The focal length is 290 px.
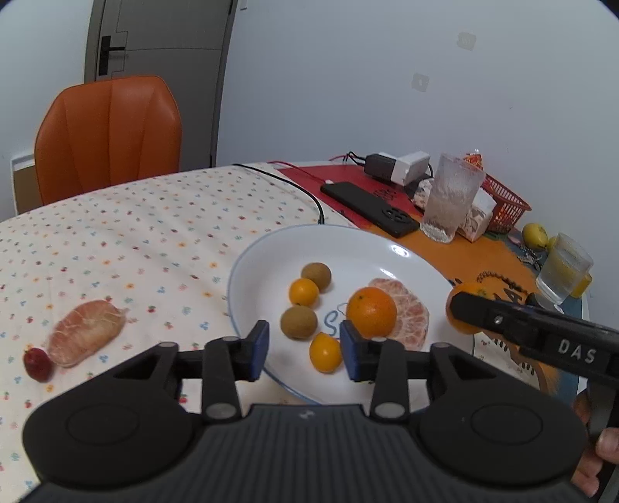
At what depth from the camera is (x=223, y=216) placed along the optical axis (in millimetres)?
349

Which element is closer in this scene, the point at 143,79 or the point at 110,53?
the point at 143,79

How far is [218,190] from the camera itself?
40.3 cm

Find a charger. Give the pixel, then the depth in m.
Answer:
(399, 166), 0.519 m

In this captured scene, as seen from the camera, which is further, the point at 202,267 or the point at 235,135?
the point at 235,135

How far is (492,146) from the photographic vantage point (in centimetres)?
58.5

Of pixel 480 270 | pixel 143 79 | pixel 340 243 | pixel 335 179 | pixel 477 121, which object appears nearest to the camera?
pixel 340 243

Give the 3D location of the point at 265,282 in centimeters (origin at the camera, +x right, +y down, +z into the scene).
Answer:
(-3.4, 2.0, 23.9)

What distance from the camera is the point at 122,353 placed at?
173 mm

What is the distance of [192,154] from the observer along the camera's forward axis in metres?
1.72

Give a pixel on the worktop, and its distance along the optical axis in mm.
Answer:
(155, 240), 285 mm

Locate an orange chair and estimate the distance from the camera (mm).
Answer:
[108, 136], 663 mm

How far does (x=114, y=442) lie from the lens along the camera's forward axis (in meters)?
0.04

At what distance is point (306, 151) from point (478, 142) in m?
0.70

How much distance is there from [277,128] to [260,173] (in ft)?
2.94

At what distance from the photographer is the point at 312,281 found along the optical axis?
23.8 cm

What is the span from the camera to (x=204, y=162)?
1.82 meters

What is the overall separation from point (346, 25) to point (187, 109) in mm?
1144

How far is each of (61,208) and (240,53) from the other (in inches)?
58.70

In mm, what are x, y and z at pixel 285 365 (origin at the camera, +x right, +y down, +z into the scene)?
(-14, 71, 183)
